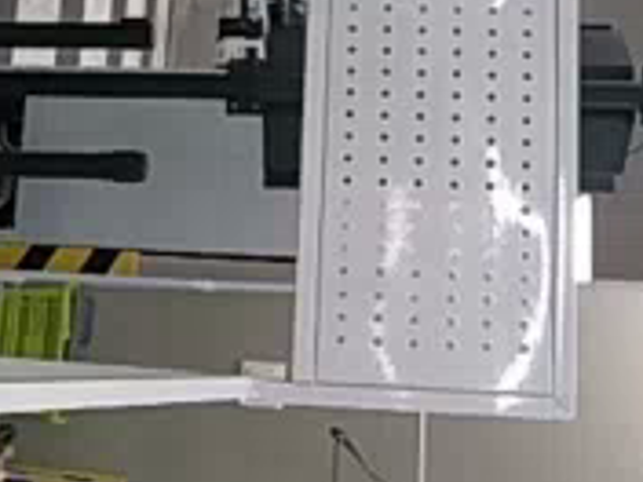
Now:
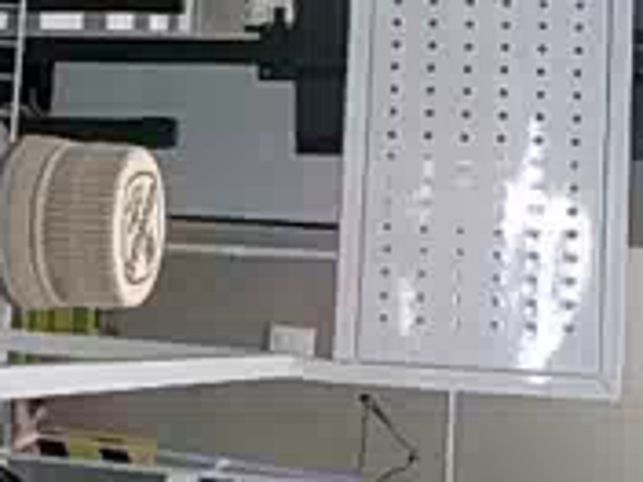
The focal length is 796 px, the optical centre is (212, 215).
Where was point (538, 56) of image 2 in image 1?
[488, 83]
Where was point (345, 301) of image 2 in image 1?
[303, 323]
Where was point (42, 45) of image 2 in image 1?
[13, 80]
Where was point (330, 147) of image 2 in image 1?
[295, 178]
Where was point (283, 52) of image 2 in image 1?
[250, 87]
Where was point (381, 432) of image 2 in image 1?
[352, 466]
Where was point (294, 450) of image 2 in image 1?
out of view
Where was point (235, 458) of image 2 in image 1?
out of view
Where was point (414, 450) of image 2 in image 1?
out of view
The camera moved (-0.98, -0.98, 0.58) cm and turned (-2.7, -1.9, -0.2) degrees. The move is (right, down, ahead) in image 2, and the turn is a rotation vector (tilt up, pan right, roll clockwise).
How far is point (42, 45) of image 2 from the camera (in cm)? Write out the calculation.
Match in image 1: (13, 80)
Lens distortion: small
With the camera's turn undone = (13, 80) rotated by (2.7, 1.9, 0.2) degrees = (40, 42)
Shift in y = 42 − 45 = -3 px, too small to triangulate
Estimated depth ≈ 155.0 cm
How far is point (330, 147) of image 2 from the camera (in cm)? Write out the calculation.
Match in image 1: (295, 178)
Lens distortion: small
With the camera's turn undone = (295, 178) rotated by (2.7, 1.9, 0.2) degrees = (322, 140)
Shift in x = 322 − 330 = -8 px, too small to triangulate
Estimated depth ≈ 161.4 cm
